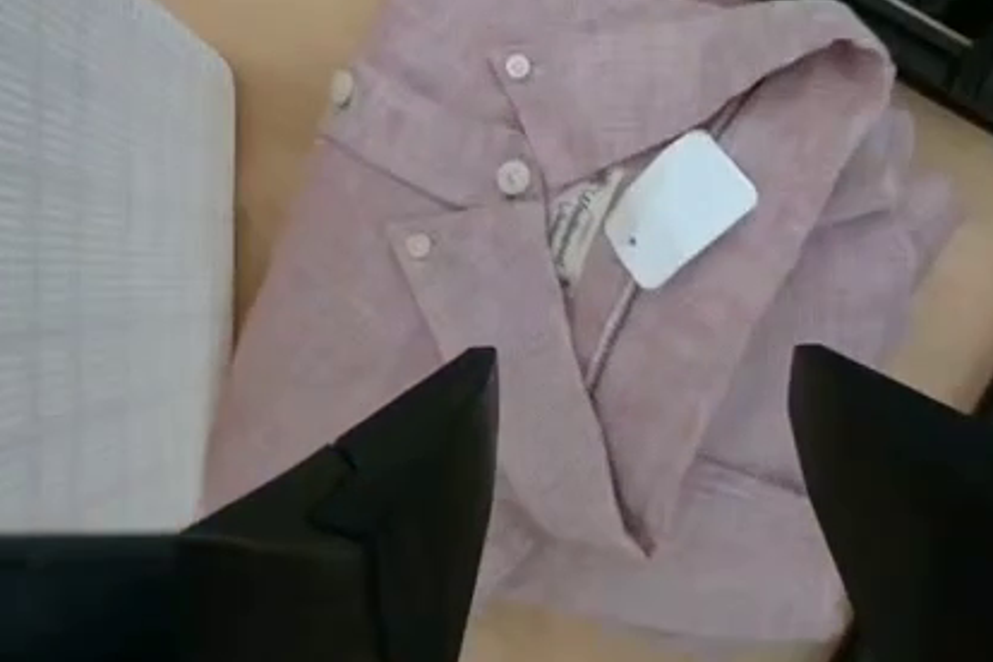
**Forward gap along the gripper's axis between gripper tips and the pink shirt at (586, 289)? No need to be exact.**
16 centimetres.

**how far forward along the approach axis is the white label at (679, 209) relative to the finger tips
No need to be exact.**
15 centimetres.

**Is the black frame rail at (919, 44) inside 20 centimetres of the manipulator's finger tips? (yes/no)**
No.

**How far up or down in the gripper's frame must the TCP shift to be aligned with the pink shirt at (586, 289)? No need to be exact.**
Down 6 centimetres.

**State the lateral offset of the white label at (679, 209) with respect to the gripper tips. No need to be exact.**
Right 3 centimetres.

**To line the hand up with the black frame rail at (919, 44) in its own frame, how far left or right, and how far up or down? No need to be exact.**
Right 14 centimetres / up 2 centimetres.

